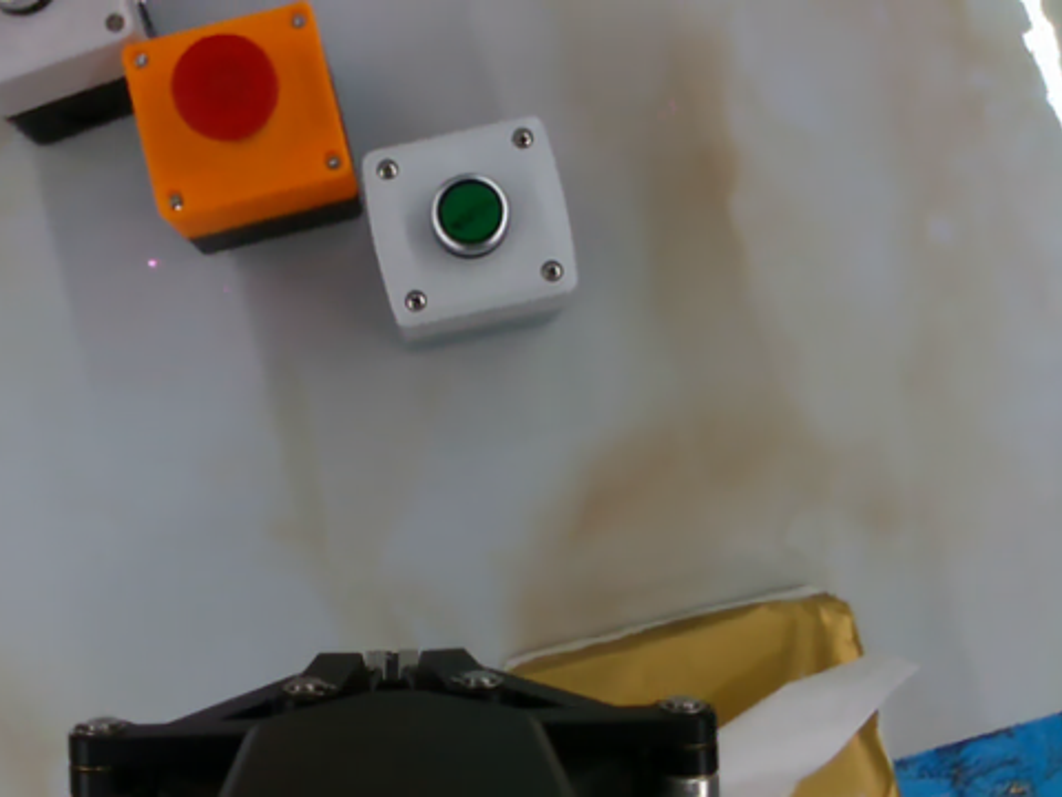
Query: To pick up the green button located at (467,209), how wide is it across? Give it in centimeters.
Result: My estimate is 2.4 cm.
